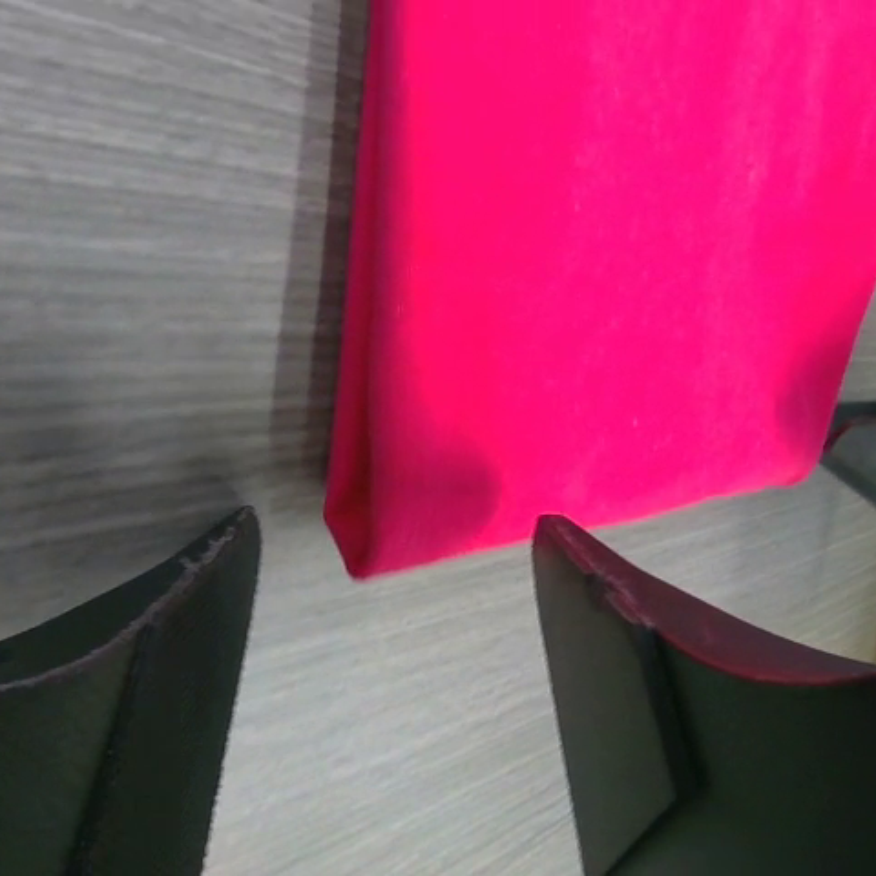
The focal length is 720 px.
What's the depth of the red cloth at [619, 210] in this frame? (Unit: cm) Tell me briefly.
17.8 centimeters, roughly.

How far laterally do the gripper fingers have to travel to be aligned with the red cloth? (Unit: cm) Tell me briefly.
About 5.5 centimeters to the right, I think.

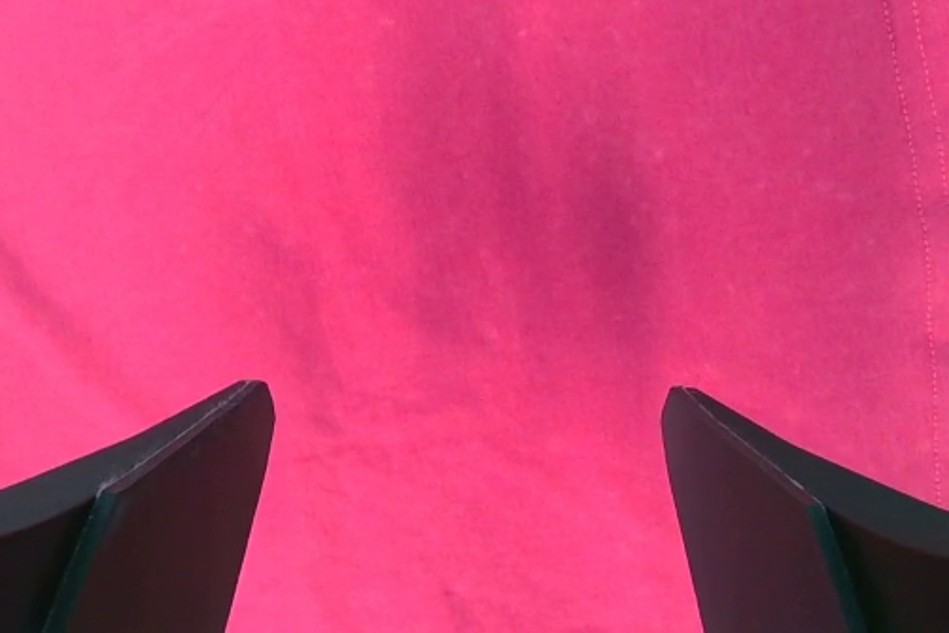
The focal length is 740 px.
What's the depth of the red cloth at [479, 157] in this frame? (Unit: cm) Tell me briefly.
23.5 centimeters, roughly.

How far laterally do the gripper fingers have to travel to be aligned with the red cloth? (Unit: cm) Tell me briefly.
About 0.3 centimeters to the right, I think.

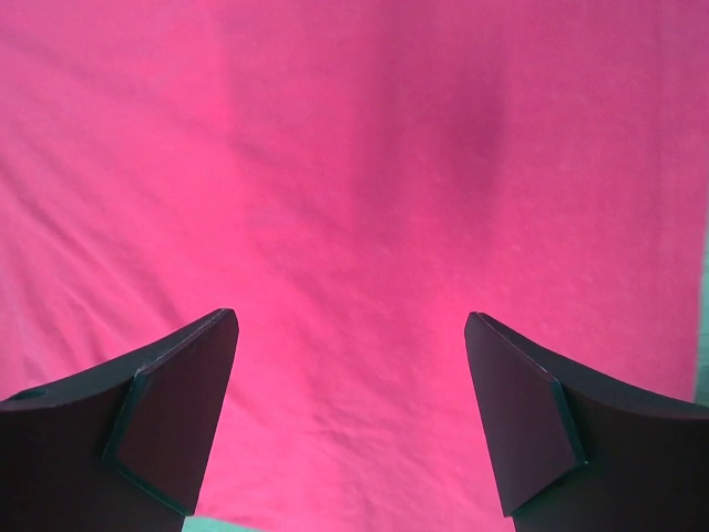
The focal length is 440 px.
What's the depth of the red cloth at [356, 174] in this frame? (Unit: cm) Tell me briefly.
24.6 centimeters, roughly.

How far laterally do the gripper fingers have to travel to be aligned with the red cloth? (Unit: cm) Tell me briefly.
About 0.2 centimeters to the right, I think.

